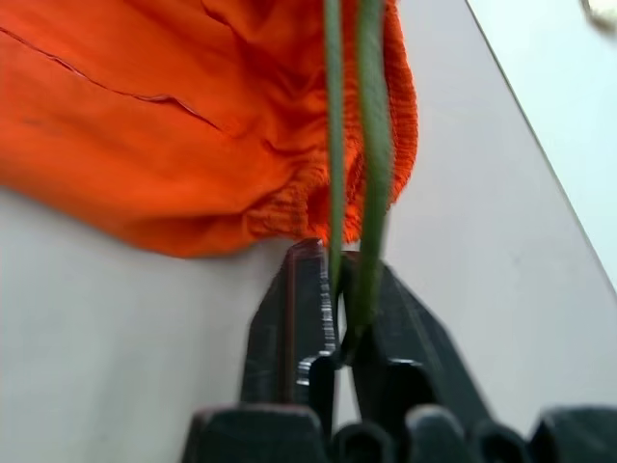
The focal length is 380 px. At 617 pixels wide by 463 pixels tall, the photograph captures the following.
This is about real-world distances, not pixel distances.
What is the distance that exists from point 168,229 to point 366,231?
9.0cm

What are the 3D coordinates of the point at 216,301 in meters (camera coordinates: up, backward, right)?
(-0.027, -0.140, -0.032)

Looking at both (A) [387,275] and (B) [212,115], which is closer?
(A) [387,275]

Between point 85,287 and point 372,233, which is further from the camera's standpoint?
point 85,287

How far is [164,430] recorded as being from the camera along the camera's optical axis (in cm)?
12.3

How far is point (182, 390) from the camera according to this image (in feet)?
0.42

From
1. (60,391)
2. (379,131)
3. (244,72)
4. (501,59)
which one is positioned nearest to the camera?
(379,131)

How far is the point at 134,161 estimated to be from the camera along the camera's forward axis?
0.449ft

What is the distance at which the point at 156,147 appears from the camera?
0.14 meters

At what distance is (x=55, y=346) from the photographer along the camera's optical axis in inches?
4.61

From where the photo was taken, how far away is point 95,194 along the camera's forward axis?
0.14 meters

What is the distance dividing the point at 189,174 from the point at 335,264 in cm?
8.0

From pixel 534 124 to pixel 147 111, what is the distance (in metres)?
0.26

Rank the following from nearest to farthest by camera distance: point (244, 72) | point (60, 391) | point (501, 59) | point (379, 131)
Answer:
point (379, 131) → point (60, 391) → point (244, 72) → point (501, 59)

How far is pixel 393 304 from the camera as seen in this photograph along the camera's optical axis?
6.9 centimetres

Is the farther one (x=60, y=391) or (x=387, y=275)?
(x=60, y=391)

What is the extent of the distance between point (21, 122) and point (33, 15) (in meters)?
0.05

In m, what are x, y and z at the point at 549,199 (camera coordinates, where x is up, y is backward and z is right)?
(0.019, -0.249, 0.161)

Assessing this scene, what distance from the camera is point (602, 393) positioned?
21.1cm

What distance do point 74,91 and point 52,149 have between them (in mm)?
26

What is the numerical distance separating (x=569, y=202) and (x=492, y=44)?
0.13m

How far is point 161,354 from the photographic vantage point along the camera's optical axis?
0.421 feet

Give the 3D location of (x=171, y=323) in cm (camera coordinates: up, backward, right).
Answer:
(-3.3, -13.2, -4.6)
